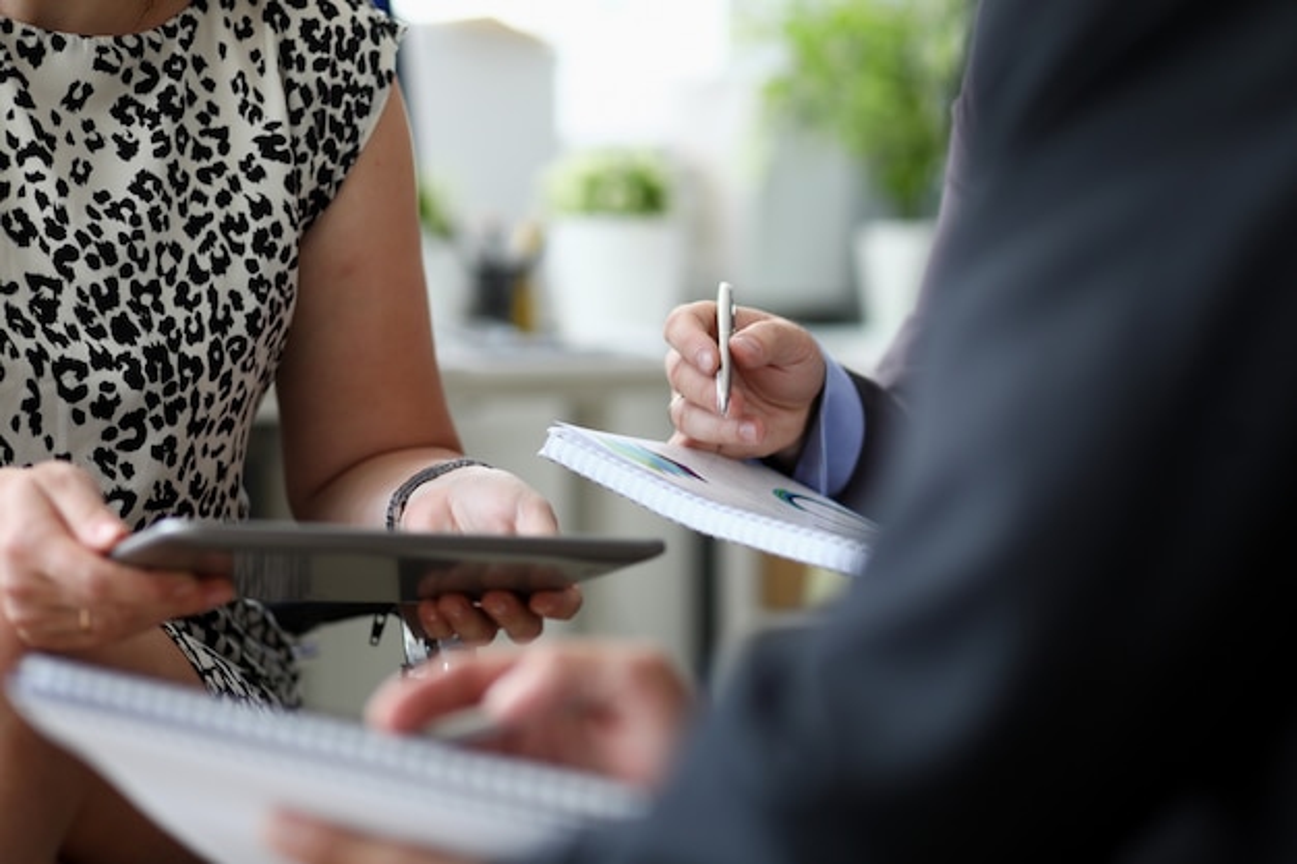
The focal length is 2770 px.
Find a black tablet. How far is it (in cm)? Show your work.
Position in the image: (373, 560)
Endpoints: (112, 552), (659, 552)
Size in the image = 659 - 112 = 547 px
True size ≈ 24.9 cm
Depth = focal length * true size / size in the image = 2770 * 24.9 / 547 = 126.1 cm
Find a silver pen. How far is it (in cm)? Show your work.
Position in the image: (724, 344)
Endpoints: (724, 415), (726, 282)
Size in the image = sqrt((726 - 724)^2 + (415 - 282)^2) = 133 px
True size ≈ 7.4 cm
Depth = focal length * true size / size in the image = 2770 * 7.4 / 133 = 154.1 cm
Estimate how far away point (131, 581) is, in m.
1.208
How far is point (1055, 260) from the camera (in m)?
1.009
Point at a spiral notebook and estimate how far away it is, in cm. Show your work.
Position in the image: (719, 498)
Endpoints: (545, 440), (869, 548)
Size in the image = sqrt((869 - 545)^2 + (548 - 440)^2) = 342 px
True size ≈ 17.1 cm
Depth = focal length * true size / size in the image = 2770 * 17.1 / 342 = 138.5 cm
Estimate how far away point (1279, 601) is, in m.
1.006
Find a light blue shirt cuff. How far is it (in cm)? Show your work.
Position in the image: (833, 436)
Endpoints: (823, 494), (846, 371)
Size in the image = sqrt((846 - 823)^2 + (494 - 371)^2) = 125 px
True size ≈ 7.3 cm
Depth = focal length * true size / size in the image = 2770 * 7.3 / 125 = 161.8 cm
